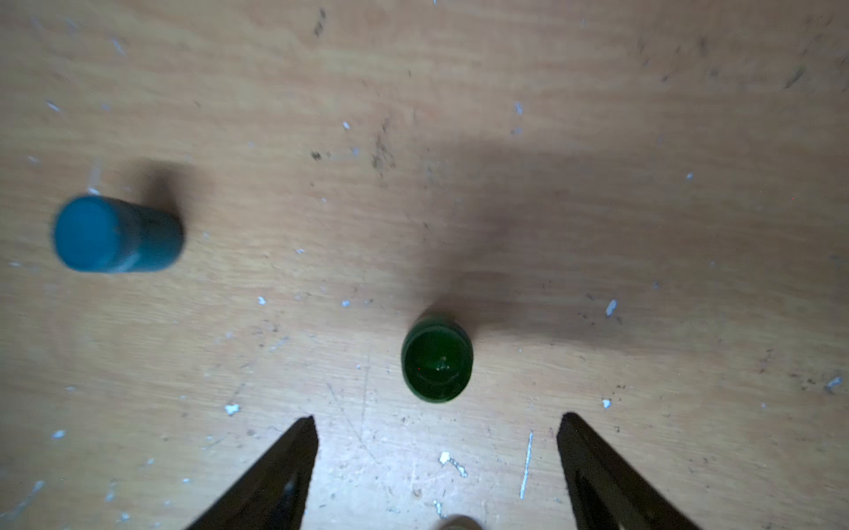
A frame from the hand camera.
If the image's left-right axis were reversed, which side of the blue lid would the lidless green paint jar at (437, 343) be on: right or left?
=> Left.
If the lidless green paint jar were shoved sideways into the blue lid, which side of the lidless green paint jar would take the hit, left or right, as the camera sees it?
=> Left.
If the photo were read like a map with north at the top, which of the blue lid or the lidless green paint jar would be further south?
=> The lidless green paint jar.
